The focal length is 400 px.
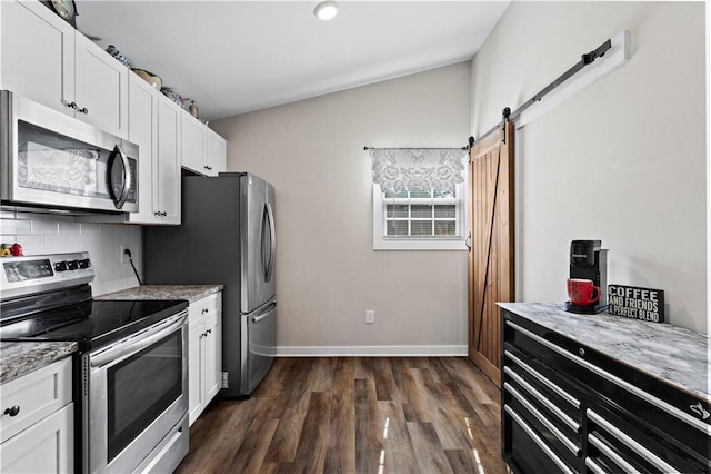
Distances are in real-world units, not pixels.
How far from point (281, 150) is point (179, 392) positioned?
8.77 ft

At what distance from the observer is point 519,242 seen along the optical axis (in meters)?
2.96

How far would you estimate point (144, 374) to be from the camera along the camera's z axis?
1.83 metres

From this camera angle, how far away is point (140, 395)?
1.78 meters

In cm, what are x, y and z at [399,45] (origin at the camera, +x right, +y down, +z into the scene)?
(37, -163, 338)

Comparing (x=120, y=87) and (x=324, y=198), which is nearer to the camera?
(x=120, y=87)

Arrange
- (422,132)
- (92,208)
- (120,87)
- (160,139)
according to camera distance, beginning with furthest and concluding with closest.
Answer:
(422,132) → (160,139) → (120,87) → (92,208)

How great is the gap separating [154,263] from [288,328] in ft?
5.15

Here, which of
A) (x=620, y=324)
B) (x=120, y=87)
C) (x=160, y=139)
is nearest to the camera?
(x=620, y=324)

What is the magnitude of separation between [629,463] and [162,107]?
3057mm

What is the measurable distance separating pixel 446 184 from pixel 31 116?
3.35 metres

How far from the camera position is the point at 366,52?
3.39m

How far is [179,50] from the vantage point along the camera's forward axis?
271 cm

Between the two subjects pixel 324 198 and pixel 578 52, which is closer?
pixel 578 52

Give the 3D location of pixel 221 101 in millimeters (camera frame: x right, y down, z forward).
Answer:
(-1257, -1268, 3738)

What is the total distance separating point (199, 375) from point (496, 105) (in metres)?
3.15

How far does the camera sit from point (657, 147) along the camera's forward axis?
1.64 metres

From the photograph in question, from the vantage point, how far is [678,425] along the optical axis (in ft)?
3.21

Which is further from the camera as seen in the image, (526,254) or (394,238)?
(394,238)

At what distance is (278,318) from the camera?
164 inches

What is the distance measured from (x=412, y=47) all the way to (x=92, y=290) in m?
3.09

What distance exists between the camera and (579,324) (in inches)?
62.7

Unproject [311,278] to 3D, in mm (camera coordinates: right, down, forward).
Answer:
(-459, 436, 4164)
